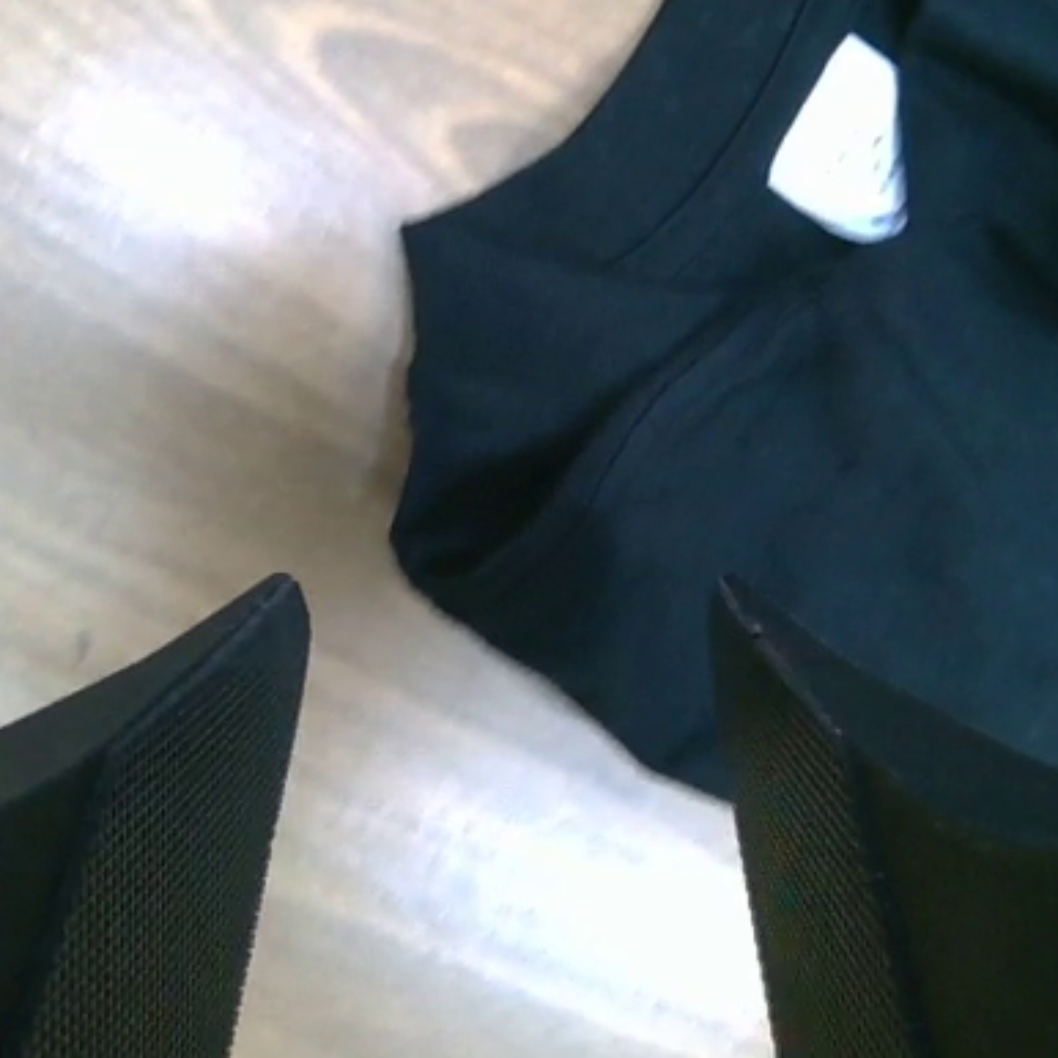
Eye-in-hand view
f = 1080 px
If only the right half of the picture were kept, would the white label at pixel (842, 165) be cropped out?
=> No.
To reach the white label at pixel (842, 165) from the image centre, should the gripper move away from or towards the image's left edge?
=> Away from.
